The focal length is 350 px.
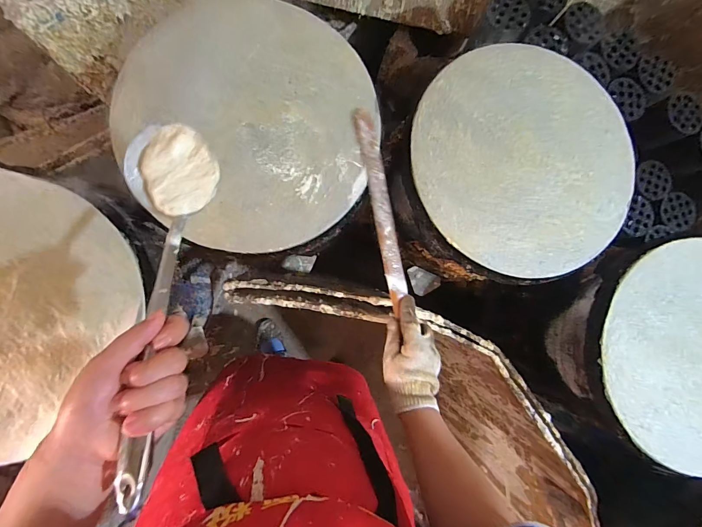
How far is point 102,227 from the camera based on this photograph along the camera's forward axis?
1.583 ft

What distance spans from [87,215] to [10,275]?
12.0 centimetres

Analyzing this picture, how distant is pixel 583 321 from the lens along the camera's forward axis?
610 mm

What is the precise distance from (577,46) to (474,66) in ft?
1.36

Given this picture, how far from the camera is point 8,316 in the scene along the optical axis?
45.1cm

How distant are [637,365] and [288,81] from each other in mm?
709

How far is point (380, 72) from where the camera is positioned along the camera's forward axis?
1190mm

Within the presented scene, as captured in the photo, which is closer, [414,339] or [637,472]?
[414,339]

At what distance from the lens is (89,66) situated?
2.045 ft

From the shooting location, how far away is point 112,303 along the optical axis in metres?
0.47

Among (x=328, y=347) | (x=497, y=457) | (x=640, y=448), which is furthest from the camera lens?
(x=328, y=347)

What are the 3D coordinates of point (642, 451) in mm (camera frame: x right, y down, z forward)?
(472, 305, 560)

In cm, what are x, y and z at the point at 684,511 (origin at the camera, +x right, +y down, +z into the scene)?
(56.3, 41.8, 58.5)

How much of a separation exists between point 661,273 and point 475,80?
44.1 cm

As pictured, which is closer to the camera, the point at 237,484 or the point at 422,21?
the point at 237,484

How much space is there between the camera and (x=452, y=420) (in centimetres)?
126.6

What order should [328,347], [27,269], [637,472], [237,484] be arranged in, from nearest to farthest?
[237,484] < [27,269] < [637,472] < [328,347]

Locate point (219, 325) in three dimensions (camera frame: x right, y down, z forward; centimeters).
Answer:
(-50.9, 24.0, 134.4)

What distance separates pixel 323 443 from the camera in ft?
1.49

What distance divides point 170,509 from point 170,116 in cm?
49.2

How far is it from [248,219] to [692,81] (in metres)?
1.50

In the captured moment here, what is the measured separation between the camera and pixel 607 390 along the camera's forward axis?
558 mm

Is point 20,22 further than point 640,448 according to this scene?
No
